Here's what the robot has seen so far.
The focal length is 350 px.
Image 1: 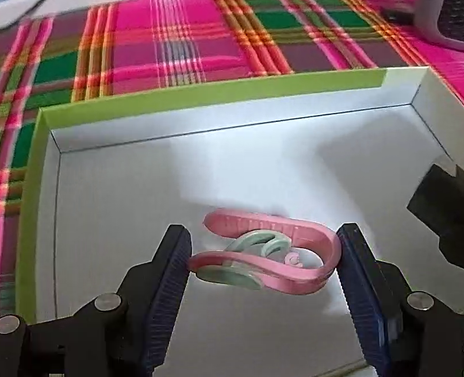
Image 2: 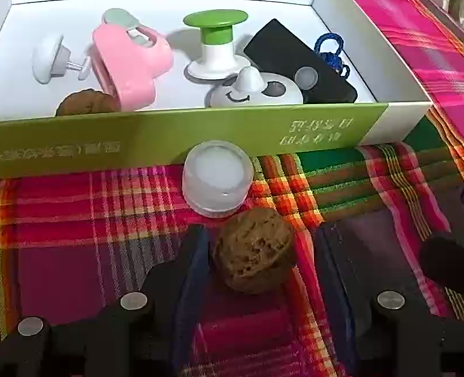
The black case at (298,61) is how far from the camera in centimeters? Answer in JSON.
{"answer_cm": 17.7}
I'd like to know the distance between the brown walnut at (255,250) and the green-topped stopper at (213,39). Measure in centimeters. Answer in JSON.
{"answer_cm": 11.0}
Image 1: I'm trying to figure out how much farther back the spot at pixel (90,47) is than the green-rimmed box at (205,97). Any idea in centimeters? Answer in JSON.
{"answer_cm": 7.0}
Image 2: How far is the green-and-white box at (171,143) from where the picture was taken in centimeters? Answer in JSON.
{"answer_cm": 13.9}
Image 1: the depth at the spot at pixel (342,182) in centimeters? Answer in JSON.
{"answer_cm": 18.8}
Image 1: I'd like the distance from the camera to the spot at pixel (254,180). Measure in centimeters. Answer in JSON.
{"answer_cm": 18.7}
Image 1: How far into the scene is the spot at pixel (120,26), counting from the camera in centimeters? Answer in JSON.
{"answer_cm": 27.7}
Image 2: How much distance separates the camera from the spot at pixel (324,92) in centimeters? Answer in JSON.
{"answer_cm": 17.0}
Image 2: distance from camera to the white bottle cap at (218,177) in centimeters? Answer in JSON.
{"answer_cm": 13.4}
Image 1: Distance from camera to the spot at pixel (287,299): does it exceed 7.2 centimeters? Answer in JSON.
{"answer": true}
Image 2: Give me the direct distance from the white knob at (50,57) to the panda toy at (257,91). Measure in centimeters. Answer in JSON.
{"answer_cm": 10.2}
